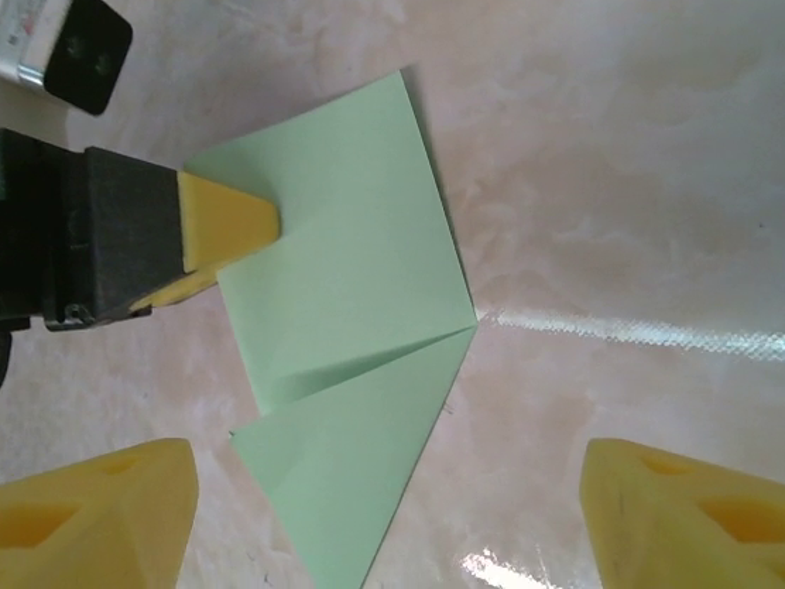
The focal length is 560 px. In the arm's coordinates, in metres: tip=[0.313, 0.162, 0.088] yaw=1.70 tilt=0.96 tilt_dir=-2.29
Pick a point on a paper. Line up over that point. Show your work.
Paper: pixel (350, 312)
Going straight down, the gripper lands at: (590, 431)
Offset right in the image ≈ -0.094 m
Offset up in the image ≈ 0.039 m
Image right, in the arm's axes = (cos(yaw), sin(yaw)) = (cos(1.70), sin(1.70)) = (-0.129, 0.992)
Image up, in the arm's axes = (-sin(yaw), cos(yaw)) = (-0.992, -0.129)
Move = offset right × image right + offset up × image up = -0.094 × (-0.129, 0.992) + 0.039 × (-0.992, -0.129) = (-0.027, -0.098) m
Goal = tip + move = (0.313, 0.162) + (-0.027, -0.098) = (0.286, 0.064) m
Length of the move = √((-0.027)² + (-0.098)²) = 0.102 m
Lined up before moving (within 0.02 m)? 0.102 ≥ 0.02, so no
